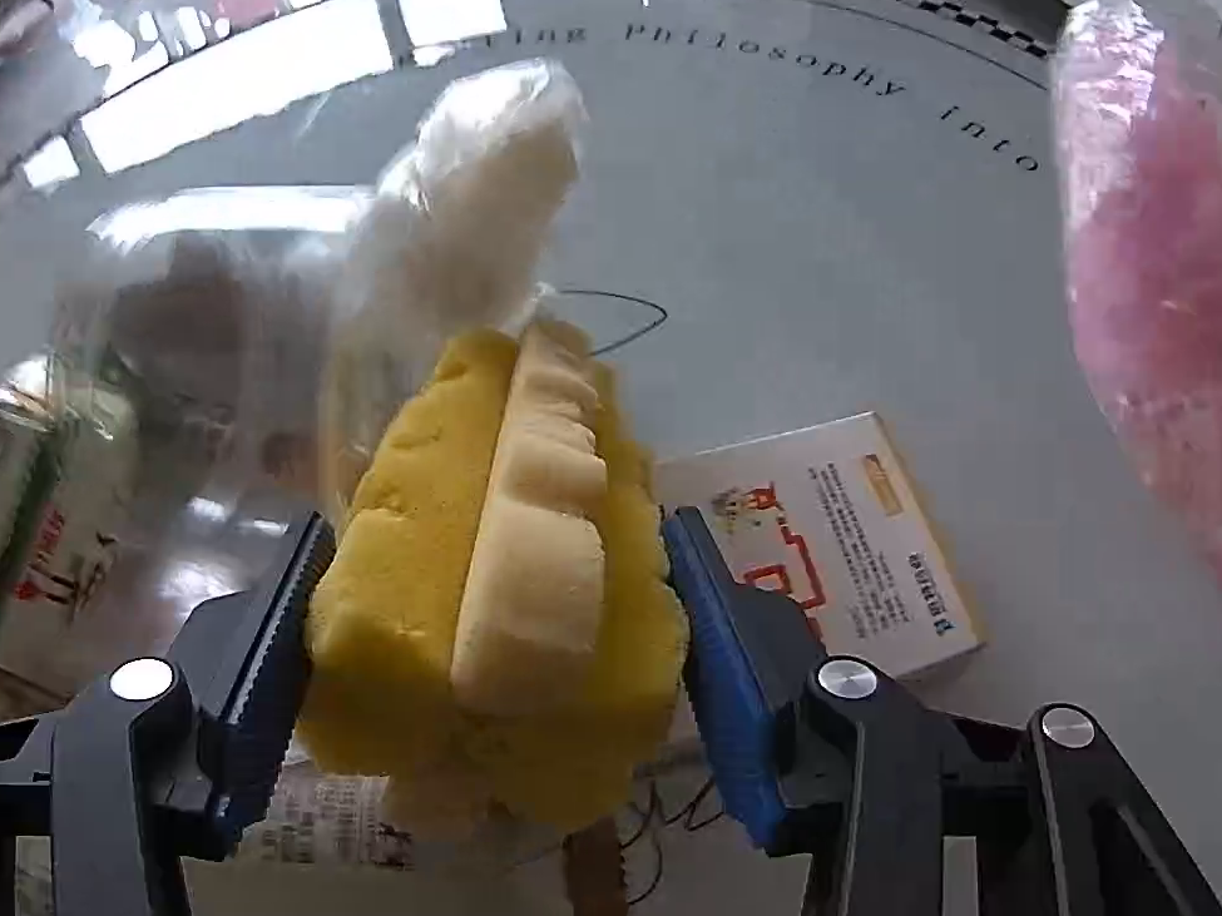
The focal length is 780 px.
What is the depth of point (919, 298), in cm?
24.9
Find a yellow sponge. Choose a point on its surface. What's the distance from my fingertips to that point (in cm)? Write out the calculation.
Where the fingertips would meet: at (500, 564), depth ≈ 13.1 cm
Yellow sponge: at (496, 563), depth ≈ 9.7 cm
Forward = object depth − fingertip depth = 9.7 − 13.1 = -3.4 cm
Right of the fingertips ≈ 0.0 cm
Down from the fingertips ≈ -0.9 cm
Total distance = √(forward² + right² + down²) = √((-3.4)² + 0.0² + (-0.9)²) = 3.5 cm
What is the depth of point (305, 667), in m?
0.094
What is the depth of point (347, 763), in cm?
9.9
